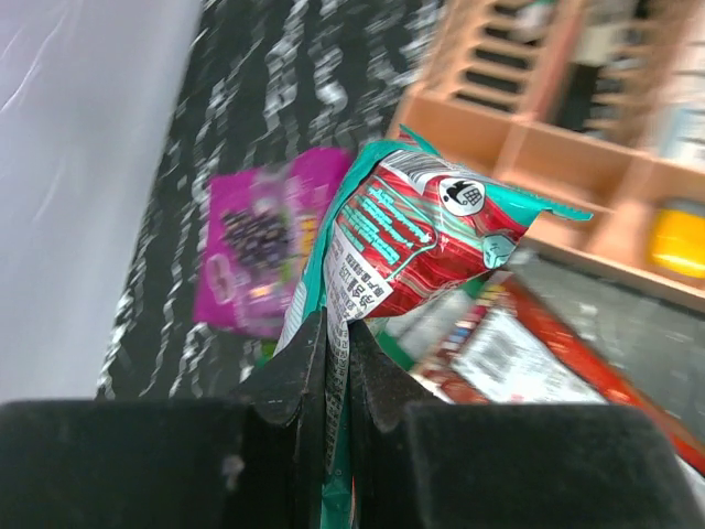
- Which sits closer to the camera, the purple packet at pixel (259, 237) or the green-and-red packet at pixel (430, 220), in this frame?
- The green-and-red packet.
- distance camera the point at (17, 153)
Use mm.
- 354 mm.
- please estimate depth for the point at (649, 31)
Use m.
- 0.351 m.
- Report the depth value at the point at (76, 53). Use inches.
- 15.2 in.
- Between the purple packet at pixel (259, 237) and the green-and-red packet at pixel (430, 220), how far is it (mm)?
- 249 mm.
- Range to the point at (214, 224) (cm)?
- 36.1 cm.
